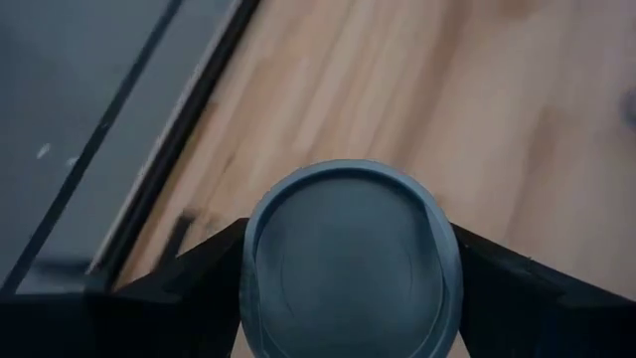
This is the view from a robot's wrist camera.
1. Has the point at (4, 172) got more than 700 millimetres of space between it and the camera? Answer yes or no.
yes
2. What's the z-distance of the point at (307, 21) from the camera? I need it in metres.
0.437 metres or so.
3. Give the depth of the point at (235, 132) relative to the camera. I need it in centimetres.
I'd say 40.8 centimetres.
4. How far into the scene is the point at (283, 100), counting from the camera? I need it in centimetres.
Looks like 41.0 centimetres.
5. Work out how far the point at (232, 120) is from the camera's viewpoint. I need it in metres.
Maybe 0.413 metres.
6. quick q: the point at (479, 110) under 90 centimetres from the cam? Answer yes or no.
yes
